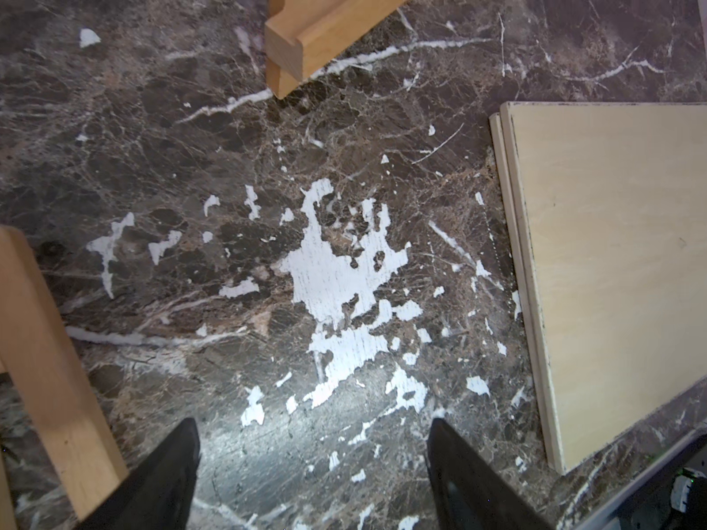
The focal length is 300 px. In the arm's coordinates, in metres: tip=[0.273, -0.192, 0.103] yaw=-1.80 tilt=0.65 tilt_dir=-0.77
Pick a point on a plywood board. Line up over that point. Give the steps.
Plywood board: pixel (623, 256)
Going straight down, the gripper lands at: (256, 363)
Error right in the image ≈ 0.372 m
Error up in the image ≈ 0.071 m
Image right, in the arm's axes = (cos(yaw), sin(yaw)) = (cos(-1.80), sin(-1.80)) = (-0.227, -0.974)
Image up, in the arm's axes = (-sin(yaw), cos(yaw)) = (0.974, -0.227)
Move = error right * image right + error up * image up = 0.372 * (-0.227, -0.974) + 0.071 * (0.974, -0.227) = (-0.015, -0.378) m
Goal = tip + move = (0.273, -0.192) + (-0.015, -0.378) = (0.258, -0.570) m
Length of the move = sqrt((-0.015)^2 + (-0.378)^2) = 0.378 m
Lined up to begin with (within 0.02 m)? 0.378 >= 0.02, so no
